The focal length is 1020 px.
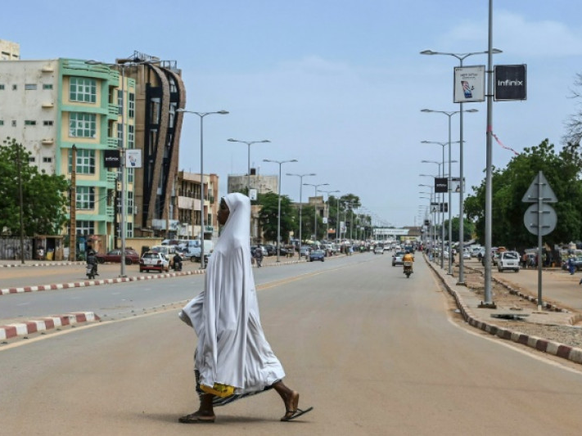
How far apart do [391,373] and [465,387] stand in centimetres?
129

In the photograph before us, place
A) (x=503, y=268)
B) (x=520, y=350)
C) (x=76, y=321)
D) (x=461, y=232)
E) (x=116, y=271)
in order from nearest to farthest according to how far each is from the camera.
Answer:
(x=520, y=350) < (x=76, y=321) < (x=461, y=232) < (x=116, y=271) < (x=503, y=268)

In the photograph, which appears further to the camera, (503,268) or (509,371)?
(503,268)

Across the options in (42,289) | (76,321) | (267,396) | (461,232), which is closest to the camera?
(267,396)

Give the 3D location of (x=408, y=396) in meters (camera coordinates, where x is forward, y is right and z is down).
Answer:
(10.05, 1.16, 1.75)

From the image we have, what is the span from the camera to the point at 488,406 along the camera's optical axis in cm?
957

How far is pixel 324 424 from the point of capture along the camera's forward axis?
8.24 m

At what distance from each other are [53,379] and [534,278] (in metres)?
53.2

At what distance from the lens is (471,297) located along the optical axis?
34.9 m

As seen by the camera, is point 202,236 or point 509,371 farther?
point 202,236

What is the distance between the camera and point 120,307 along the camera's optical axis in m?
27.1

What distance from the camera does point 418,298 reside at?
116 feet

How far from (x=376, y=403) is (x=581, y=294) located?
3454 cm

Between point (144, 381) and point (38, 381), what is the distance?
43.1 inches

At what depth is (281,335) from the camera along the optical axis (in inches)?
698

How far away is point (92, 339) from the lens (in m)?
16.4

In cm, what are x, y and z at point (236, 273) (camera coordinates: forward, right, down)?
(801, -43, 44)

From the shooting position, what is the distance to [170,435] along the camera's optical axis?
7554 mm

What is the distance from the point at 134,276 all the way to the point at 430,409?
45.0 metres

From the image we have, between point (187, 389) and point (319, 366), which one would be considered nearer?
point (187, 389)

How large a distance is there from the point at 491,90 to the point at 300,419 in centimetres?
2019

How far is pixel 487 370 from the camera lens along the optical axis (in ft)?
42.7

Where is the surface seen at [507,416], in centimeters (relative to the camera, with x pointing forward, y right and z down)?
(900, 190, 175)
